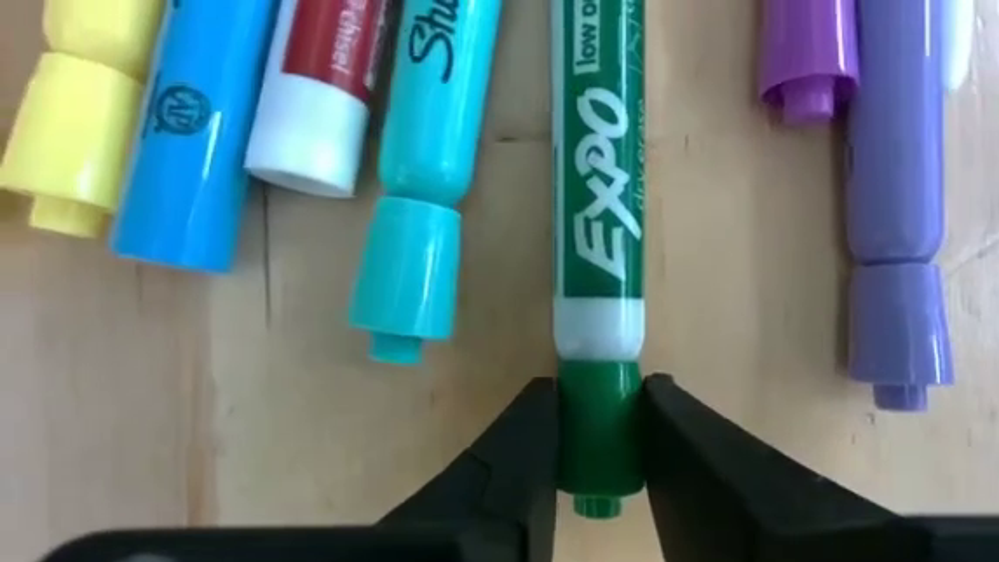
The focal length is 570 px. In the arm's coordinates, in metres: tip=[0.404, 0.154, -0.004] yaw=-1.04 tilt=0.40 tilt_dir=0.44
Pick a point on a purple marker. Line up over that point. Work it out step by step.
Purple marker: pixel (898, 194)
Spot straight below the gripper: (611, 411)
Gap right in the picture ≈ 0.052 m
Gap up in the picture ≈ 0.040 m
Picture right, in the arm's axes = (cos(yaw), sin(yaw)) = (cos(-1.04), sin(-1.04)) = (0.506, -0.862)
Picture up, in the arm's axes = (-sin(yaw), cos(yaw)) = (0.862, 0.506)
Move = gap right · picture right + gap up · picture up = 0.052 · (0.506, -0.862) + 0.040 · (0.862, 0.506) = (0.061, -0.025) m
Target = tip + move = (0.404, 0.154) + (0.061, -0.025) = (0.465, 0.129) m
Length of the move = √(0.061² + (-0.025)²) = 0.066 m
Lined up before moving (within 0.02 m)? 0.066 ≥ 0.02, so no
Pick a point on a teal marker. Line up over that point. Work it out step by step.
Teal marker: pixel (421, 166)
Spot straight below the gripper: (611, 411)
Gap right in the picture ≈ -0.035 m
Gap up in the picture ≈ 0.044 m
Picture right, in the arm's axes = (cos(yaw), sin(yaw)) = (cos(-1.04), sin(-1.04)) = (0.506, -0.862)
Picture up, in the arm's axes = (-sin(yaw), cos(yaw)) = (0.862, 0.506)
Move = gap right · picture right + gap up · picture up = -0.035 · (0.506, -0.862) + 0.044 · (0.862, 0.506) = (0.020, 0.052) m
Target = tip + move = (0.404, 0.154) + (0.020, 0.052) = (0.424, 0.206) m
Length of the move = √(0.020² + 0.052²) = 0.056 m
Lined up before moving (within 0.02 m)? 0.056 ≥ 0.02, so no
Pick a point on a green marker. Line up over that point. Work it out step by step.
Green marker: pixel (597, 262)
Spot straight below the gripper: (611, 411)
Gap right in the picture ≈ -0.004 m
Gap up in the picture ≈ 0.027 m
Picture right, in the arm's axes = (cos(yaw), sin(yaw)) = (cos(-1.04), sin(-1.04)) = (0.506, -0.862)
Picture up, in the arm's axes = (-sin(yaw), cos(yaw)) = (0.862, 0.506)
Move = gap right · picture right + gap up · picture up = -0.004 · (0.506, -0.862) + 0.027 · (0.862, 0.506) = (0.021, 0.017) m
Target = tip + move = (0.404, 0.154) + (0.021, 0.017) = (0.425, 0.171) m
Length of the move = √(0.021² + 0.017²) = 0.027 m
Lined up before moving (within 0.02 m)? 0.027 ≥ 0.02, so no
